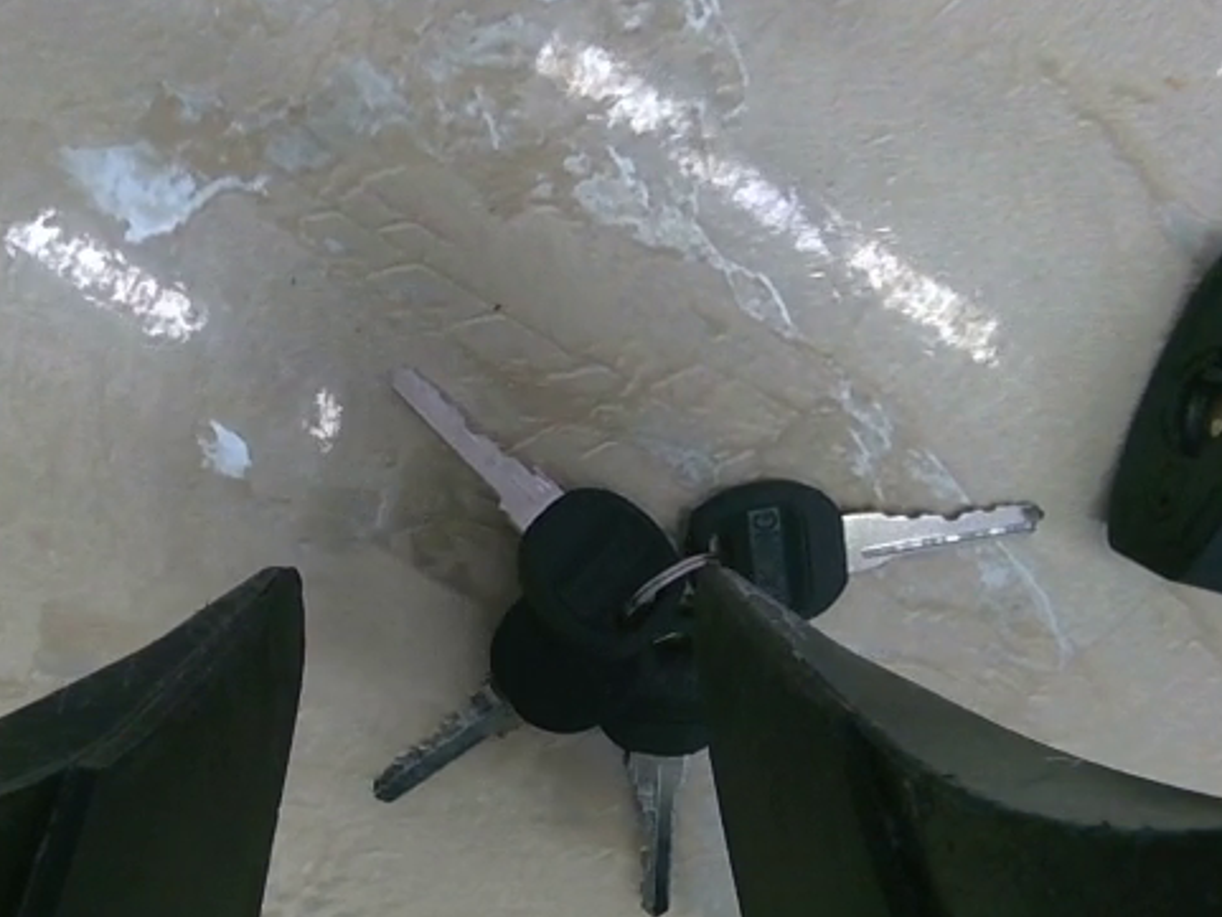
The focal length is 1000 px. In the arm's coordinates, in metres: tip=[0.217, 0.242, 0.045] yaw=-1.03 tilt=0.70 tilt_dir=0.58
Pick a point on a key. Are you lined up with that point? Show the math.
Key: at (776, 532)
Where the gripper would land if lowered vertically: (503, 536)
Gap right in the image ≈ 0.048 m
Gap up in the image ≈ 0.003 m
Image right, in the arm's axes = (cos(yaw), sin(yaw)) = (cos(-1.03), sin(-1.03)) = (0.515, -0.857)
Image up, in the arm's axes = (-sin(yaw), cos(yaw)) = (0.857, 0.515)
Move = gap right × image right + gap up × image up = 0.048 × (0.515, -0.857) + 0.003 × (0.857, 0.515) = (0.027, -0.040) m
New position = tip + move = (0.217, 0.242) + (0.027, -0.040) = (0.244, 0.202) m
Distance to move = √(0.027² + (-0.040)²) = 0.048 m
Lined up (within 0.02 m)? 0.048 ≥ 0.02, so no
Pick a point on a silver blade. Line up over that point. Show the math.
Silver blade: at (522, 491)
Where the gripper would land if lowered vertically: (503, 536)
Gap right in the image ≈ 0.003 m
Gap up in the image ≈ 0.009 m
Image right, in the arm's axes = (cos(yaw), sin(yaw)) = (cos(-1.03), sin(-1.03)) = (0.515, -0.857)
Image up, in the arm's axes = (-sin(yaw), cos(yaw)) = (0.857, 0.515)
Move = gap right × image right + gap up × image up = 0.003 × (0.515, -0.857) + 0.009 × (0.857, 0.515) = (0.009, 0.002) m
New position = tip + move = (0.217, 0.242) + (0.009, 0.002) = (0.226, 0.244) m
Distance to move = √(0.009² + 0.002²) = 0.009 m
Lined up already (within 0.02 m)? 0.009 < 0.02, so yes
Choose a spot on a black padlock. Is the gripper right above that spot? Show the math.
Black padlock: at (1205, 486)
Where the gripper would land if lowered vertically: (503, 536)
Gap right in the image ≈ 0.111 m
Gap up in the image ≈ 0.014 m
Image right, in the arm's axes = (cos(yaw), sin(yaw)) = (cos(-1.03), sin(-1.03)) = (0.515, -0.857)
Image up, in the arm's axes = (-sin(yaw), cos(yaw)) = (0.857, 0.515)
Move = gap right × image right + gap up × image up = 0.111 × (0.515, -0.857) + 0.014 × (0.857, 0.515) = (0.069, -0.088) m
New position = tip + move = (0.217, 0.242) + (0.069, -0.088) = (0.286, 0.154) m
Distance to move = √(0.069² + (-0.088)²) = 0.112 m
Lined up (within 0.02 m)? 0.112 ≥ 0.02, so no
